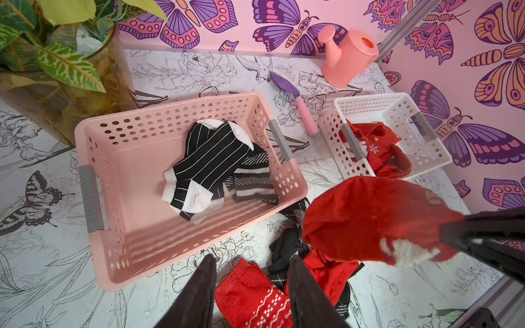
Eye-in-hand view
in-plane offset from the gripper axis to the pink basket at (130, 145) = left 21.9 cm; down 3.7 cm
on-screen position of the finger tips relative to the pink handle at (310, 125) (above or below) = below
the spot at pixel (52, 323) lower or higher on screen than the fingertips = lower
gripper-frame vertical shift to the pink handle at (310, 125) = down 4.6 cm
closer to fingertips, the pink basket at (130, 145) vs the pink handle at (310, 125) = pink basket
